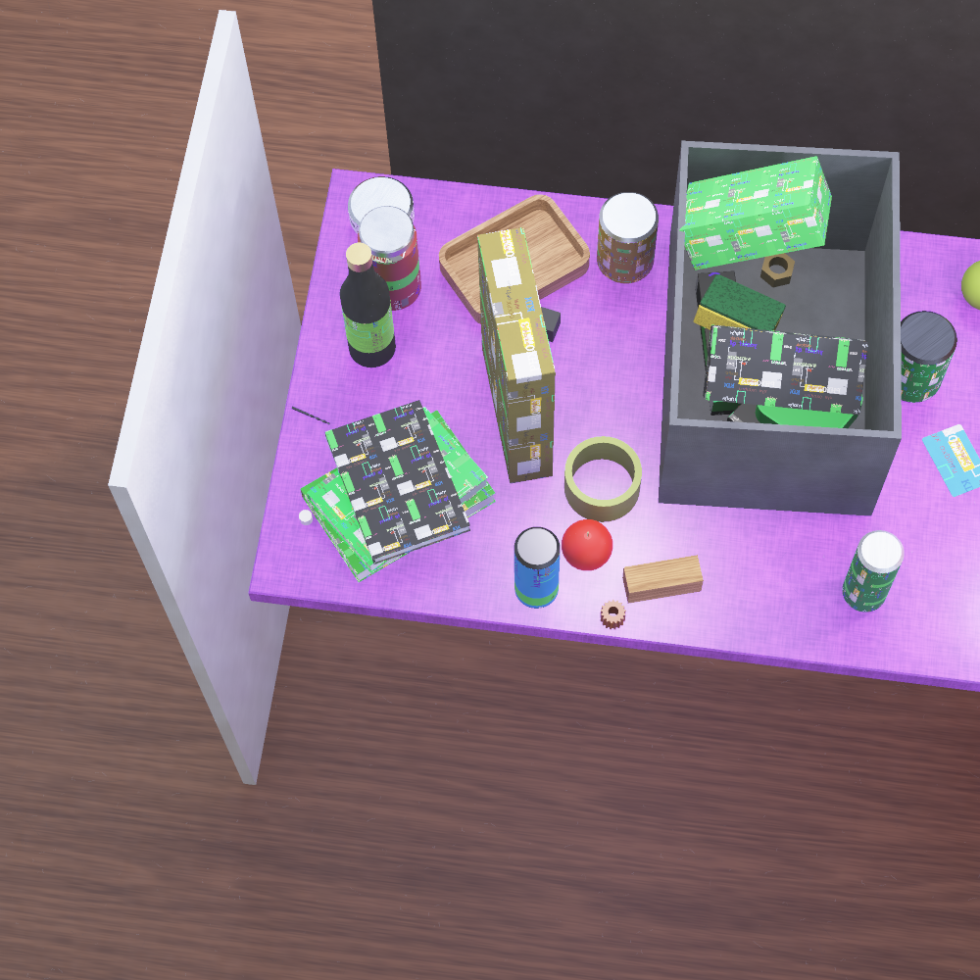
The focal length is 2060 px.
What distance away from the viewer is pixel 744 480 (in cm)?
244.1

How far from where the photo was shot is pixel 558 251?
2.663 meters

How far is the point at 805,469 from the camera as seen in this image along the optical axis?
2.401 metres

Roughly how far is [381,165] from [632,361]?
1.263 metres

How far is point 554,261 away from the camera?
2657mm

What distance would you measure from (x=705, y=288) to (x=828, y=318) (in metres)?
0.165

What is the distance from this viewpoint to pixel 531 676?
332.6 centimetres

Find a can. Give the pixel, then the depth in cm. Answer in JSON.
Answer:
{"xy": [627, 237], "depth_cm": 254.6}

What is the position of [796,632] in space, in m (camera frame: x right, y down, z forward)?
(0.364, 0.170, 2.449)

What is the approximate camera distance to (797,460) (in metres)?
2.379

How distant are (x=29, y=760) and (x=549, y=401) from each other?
134.4cm

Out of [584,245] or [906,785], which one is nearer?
[584,245]

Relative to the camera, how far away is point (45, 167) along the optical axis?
3.737 metres

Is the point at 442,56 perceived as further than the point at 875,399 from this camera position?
Yes

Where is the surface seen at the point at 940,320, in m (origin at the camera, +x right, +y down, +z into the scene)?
(0.545, -0.205, 2.492)

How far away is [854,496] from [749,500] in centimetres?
12.6

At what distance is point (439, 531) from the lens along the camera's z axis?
2.437 m

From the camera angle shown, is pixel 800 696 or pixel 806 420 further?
pixel 800 696

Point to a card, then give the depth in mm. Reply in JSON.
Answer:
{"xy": [955, 459], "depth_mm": 2537}
